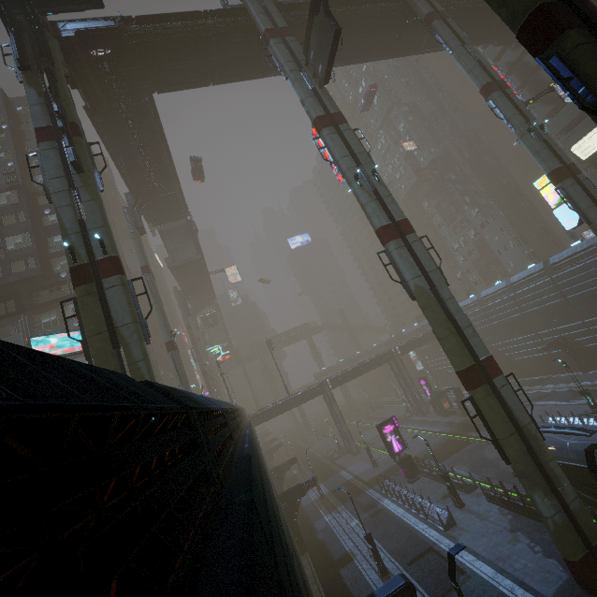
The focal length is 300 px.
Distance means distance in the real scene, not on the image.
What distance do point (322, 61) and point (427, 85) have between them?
2437 inches

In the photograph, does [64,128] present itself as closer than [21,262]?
Yes

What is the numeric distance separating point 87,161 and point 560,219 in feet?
107

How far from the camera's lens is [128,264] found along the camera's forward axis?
5989 cm

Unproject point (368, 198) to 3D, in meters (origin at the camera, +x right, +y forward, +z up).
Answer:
(4.27, 18.32, 6.08)

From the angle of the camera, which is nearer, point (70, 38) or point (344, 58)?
point (70, 38)

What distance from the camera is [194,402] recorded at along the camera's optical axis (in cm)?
624

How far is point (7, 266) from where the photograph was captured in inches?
1223

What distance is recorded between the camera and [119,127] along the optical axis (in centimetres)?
2831

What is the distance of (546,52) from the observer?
8113 mm

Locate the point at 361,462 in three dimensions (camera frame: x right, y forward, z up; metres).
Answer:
(8.77, 41.51, -22.81)

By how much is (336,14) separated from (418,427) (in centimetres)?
5222

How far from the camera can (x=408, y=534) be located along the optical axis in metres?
22.1

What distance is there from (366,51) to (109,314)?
36322 mm

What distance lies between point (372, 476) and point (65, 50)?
158 ft

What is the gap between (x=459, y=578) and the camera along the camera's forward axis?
16.5 meters

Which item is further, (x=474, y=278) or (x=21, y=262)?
(x=474, y=278)

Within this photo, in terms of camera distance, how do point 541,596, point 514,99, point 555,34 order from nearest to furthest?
point 555,34
point 541,596
point 514,99

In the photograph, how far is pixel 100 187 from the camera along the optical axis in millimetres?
16148

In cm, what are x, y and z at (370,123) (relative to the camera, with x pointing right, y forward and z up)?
(1855, 7753, 4535)

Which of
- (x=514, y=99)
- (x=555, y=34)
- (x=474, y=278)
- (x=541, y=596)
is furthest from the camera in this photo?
(x=474, y=278)

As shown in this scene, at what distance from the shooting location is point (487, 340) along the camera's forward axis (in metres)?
49.2

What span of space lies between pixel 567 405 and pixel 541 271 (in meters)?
16.6
